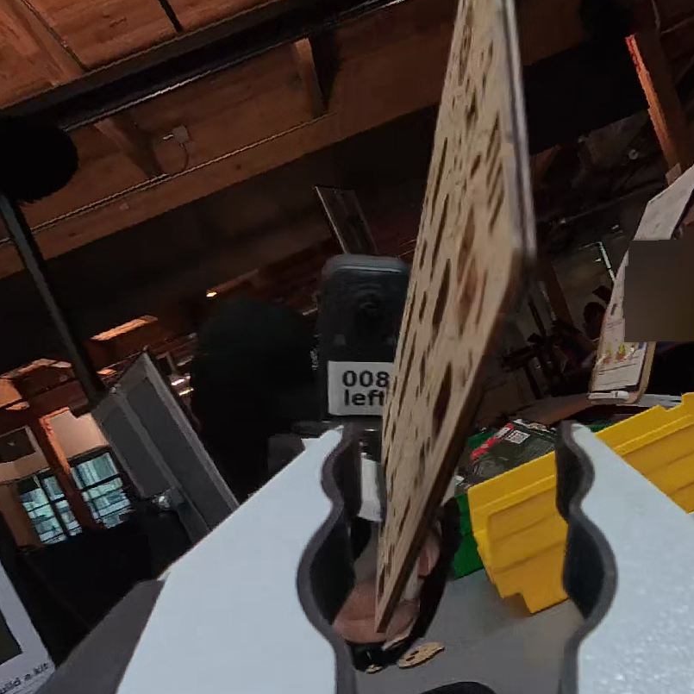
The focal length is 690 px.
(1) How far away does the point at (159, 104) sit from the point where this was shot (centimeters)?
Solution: It's 529.7 centimeters away.
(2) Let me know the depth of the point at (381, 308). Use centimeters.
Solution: I'd say 34.7 centimeters.
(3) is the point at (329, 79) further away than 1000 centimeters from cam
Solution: No.
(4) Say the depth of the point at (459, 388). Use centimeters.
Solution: Close to 10.6 centimeters.
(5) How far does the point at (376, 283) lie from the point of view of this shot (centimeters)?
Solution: I'd estimate 34.7 centimeters.
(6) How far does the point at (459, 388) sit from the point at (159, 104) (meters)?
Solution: ~5.528 meters
